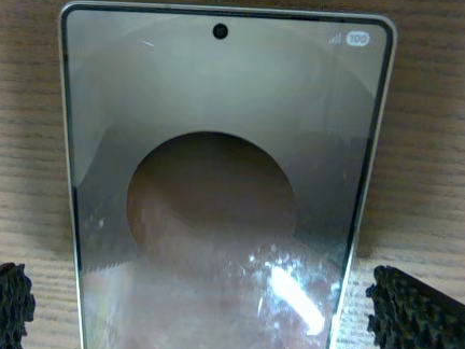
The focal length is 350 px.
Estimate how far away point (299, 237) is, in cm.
9.8
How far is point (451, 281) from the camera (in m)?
0.104
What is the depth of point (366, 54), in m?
0.082
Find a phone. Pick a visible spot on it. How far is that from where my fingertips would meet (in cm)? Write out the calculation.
Where the fingertips would meet: at (204, 285), depth ≈ 9.5 cm
Phone: at (223, 97), depth ≈ 8.7 cm
Forward = object depth − fingertip depth = 8.7 − 9.5 = -0.8 cm
Right of the fingertips ≈ 0.5 cm
Down from the fingertips ≈ -5.0 cm
Total distance = √(forward² + right² + down²) = √((-0.8)² + 0.5² + (-5.0)²) = 5.1 cm
